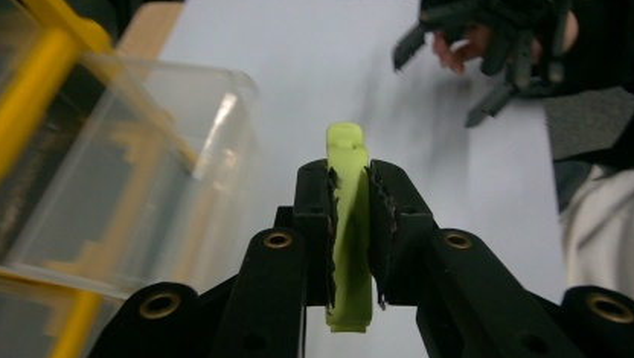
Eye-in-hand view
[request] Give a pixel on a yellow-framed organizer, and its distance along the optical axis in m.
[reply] (29, 110), 0.16 meters
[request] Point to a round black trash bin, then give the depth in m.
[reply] round black trash bin not visible
